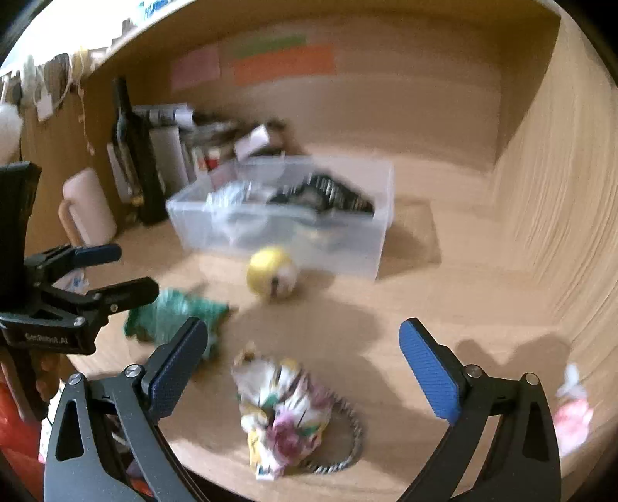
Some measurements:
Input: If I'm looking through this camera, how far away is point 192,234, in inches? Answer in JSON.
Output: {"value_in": 10.3}
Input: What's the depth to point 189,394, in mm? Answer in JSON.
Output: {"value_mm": 144}
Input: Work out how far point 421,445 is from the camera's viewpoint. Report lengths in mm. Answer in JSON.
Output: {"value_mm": 104}
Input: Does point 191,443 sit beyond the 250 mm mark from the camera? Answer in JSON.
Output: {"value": false}
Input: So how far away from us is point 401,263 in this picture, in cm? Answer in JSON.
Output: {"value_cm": 23.7}
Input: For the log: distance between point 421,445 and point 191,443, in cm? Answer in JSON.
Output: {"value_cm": 15.5}
